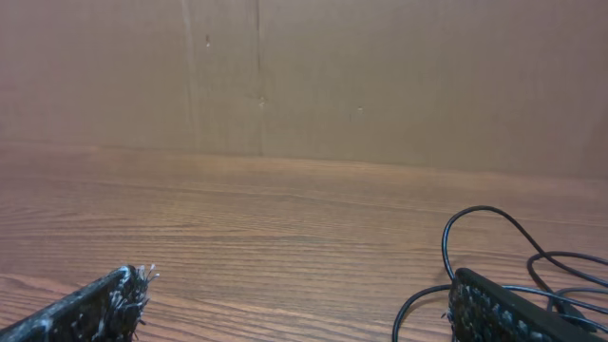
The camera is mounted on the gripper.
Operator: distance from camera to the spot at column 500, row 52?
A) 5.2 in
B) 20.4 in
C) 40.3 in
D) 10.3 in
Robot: B
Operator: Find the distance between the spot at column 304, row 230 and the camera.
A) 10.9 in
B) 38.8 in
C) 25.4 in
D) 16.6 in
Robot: D
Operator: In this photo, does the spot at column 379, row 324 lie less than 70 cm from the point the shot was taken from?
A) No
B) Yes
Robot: B
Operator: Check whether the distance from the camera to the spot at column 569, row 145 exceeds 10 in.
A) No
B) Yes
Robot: B
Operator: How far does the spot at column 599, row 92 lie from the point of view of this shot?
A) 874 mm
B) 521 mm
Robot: B
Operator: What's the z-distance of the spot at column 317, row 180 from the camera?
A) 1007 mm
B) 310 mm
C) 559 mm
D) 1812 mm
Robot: C
